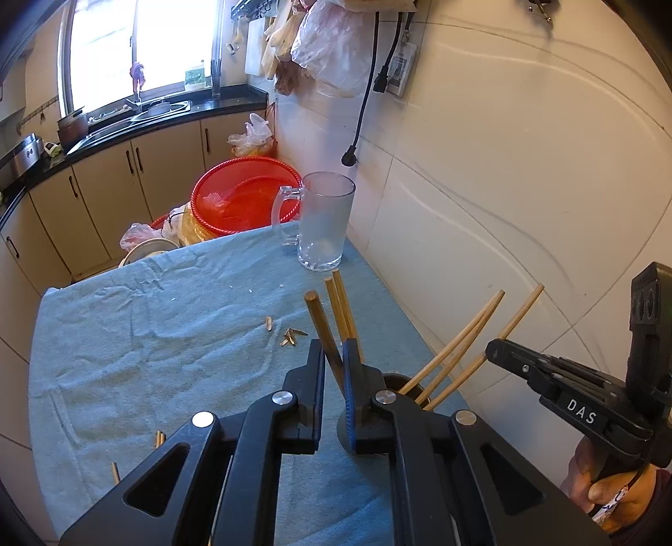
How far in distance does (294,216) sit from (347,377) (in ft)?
2.004

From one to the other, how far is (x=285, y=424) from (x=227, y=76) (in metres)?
1.854

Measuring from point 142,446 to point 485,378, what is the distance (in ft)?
1.875

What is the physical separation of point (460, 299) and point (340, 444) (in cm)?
32.5

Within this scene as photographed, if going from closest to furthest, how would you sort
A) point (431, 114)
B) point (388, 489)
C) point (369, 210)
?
1. point (388, 489)
2. point (431, 114)
3. point (369, 210)

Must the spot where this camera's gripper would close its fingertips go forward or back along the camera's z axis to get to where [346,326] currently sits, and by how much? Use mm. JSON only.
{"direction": "forward", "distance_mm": 47}

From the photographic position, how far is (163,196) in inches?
43.87

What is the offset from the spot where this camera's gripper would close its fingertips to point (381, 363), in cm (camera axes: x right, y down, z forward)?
(6.8, 8.2, 21.5)

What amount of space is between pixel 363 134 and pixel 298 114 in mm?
406

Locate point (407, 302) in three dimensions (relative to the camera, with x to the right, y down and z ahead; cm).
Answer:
(17.1, 5.1, 57.9)

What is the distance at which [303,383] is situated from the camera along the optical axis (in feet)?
0.293

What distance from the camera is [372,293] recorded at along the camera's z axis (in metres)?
0.427

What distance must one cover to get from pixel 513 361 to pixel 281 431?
161 millimetres

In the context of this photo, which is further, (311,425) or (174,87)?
(174,87)

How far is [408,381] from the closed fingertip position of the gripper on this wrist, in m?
0.140

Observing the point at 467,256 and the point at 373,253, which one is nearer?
the point at 467,256

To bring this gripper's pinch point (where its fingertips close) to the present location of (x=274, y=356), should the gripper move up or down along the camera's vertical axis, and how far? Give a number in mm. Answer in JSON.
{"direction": "down", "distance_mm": 68}

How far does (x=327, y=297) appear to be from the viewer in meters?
0.406

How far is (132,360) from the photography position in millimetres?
274

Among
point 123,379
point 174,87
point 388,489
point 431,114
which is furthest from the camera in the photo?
point 174,87

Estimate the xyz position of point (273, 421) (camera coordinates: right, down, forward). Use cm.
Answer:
(-1.8, 4.3, 6.9)

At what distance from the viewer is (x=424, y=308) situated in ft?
1.747

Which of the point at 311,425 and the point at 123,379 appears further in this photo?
the point at 123,379

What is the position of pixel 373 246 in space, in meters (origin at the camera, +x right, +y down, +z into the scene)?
(0.099, -0.085, 0.640)

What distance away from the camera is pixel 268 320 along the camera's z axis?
0.360m

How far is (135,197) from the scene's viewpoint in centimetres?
101.6

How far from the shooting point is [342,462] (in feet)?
0.818
